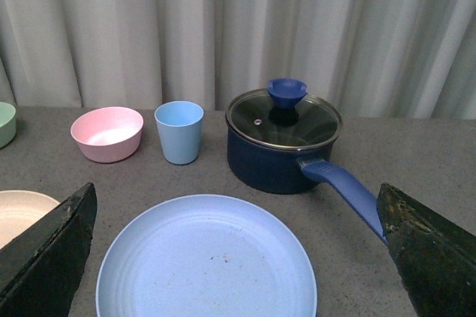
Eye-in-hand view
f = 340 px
The displacement from the fingertips to the blue plate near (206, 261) in the end-effector frame is 0.3cm left, 27.8cm down and 18.3cm forward.
